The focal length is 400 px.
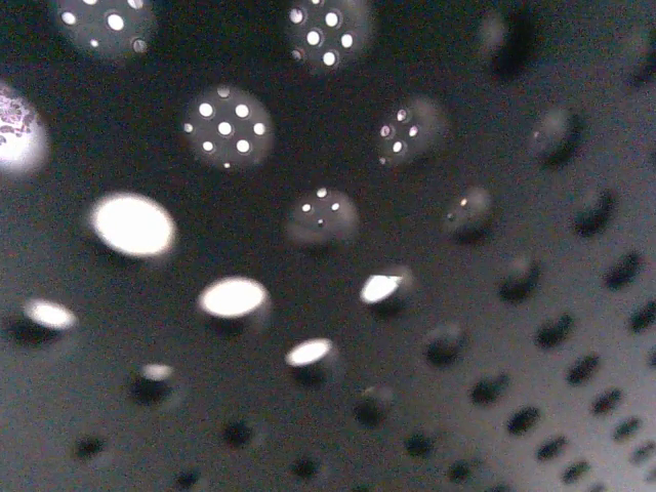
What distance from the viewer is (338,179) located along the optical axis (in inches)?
1.33

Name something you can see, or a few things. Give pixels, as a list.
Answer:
- perforated flange (328,246)

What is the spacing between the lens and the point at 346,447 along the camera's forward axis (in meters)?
0.045

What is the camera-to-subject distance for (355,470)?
0.046m

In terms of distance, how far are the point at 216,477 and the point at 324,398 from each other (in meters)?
0.014

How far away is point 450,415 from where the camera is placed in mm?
47

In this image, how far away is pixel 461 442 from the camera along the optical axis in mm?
49

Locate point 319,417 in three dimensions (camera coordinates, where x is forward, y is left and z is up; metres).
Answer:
(0.042, 0.001, -0.018)

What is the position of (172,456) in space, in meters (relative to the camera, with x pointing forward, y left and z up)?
(0.040, 0.016, -0.021)

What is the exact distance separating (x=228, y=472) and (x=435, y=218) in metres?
0.034

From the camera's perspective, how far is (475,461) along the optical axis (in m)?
0.051

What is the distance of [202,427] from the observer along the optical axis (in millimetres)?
40

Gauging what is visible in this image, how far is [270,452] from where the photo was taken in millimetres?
43
